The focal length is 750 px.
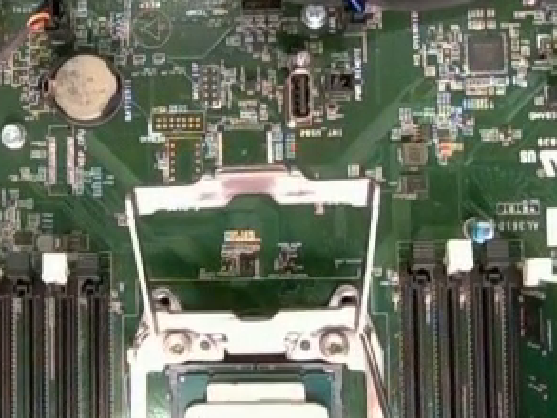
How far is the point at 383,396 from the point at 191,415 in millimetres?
56

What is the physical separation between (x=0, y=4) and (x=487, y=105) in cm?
15.5

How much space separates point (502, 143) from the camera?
23.4 centimetres

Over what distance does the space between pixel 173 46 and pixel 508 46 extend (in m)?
0.10

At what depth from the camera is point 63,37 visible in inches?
9.01

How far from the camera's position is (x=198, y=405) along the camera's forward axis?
8.75 inches

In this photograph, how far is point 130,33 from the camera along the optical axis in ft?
0.76

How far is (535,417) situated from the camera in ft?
0.72

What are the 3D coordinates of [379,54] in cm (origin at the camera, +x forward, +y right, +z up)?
(23.3, 3.1, 4.8)

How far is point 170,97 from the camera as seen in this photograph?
23.0cm

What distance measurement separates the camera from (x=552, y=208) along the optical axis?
0.23m

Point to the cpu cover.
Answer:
(248, 185)

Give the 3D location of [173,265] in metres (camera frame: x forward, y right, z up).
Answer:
(0.230, -0.032, -0.017)

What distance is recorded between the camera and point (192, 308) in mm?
231

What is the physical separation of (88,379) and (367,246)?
94 mm
